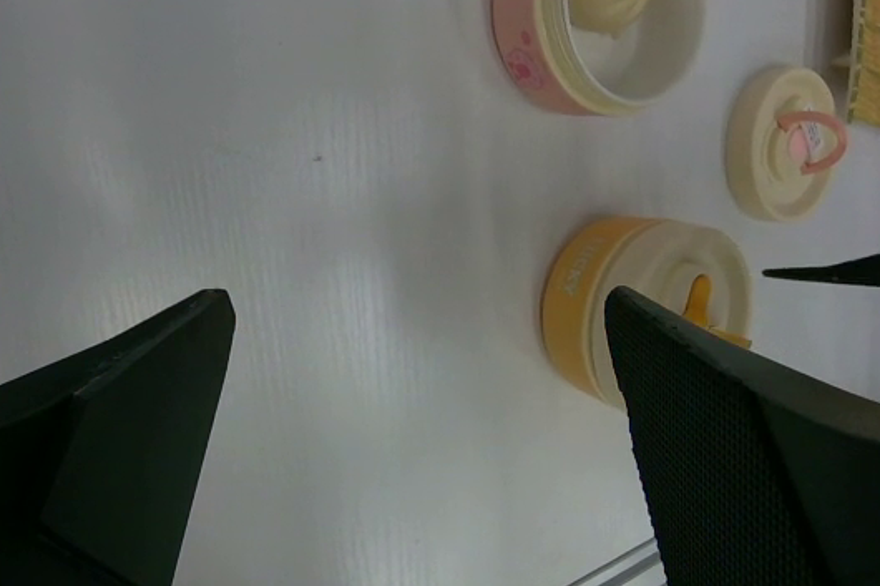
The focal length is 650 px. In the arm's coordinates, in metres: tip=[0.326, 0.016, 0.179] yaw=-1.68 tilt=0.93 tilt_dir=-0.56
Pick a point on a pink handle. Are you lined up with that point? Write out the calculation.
Pink handle: at (804, 117)
Where the gripper would land if it went straight down: (235, 245)
Gap right in the picture ≈ 0.406 m
Gap up in the picture ≈ 0.073 m
Picture right, in the arm's axes = (cos(yaw), sin(yaw)) = (cos(-1.68), sin(-1.68)) = (-0.109, -0.994)
Picture up, in the arm's axes = (-sin(yaw), cos(yaw)) = (0.994, -0.109)
Move = gap right · picture right + gap up · picture up = 0.406 · (-0.109, -0.994) + 0.073 · (0.994, -0.109) = (0.028, -0.412) m
New position = tip + move = (0.326, 0.016) + (0.028, -0.412) = (0.354, -0.396) m
Length of the move = √(0.028² + (-0.412)²) = 0.413 m
Lined up (within 0.02 m)? 0.413 ≥ 0.02, so no
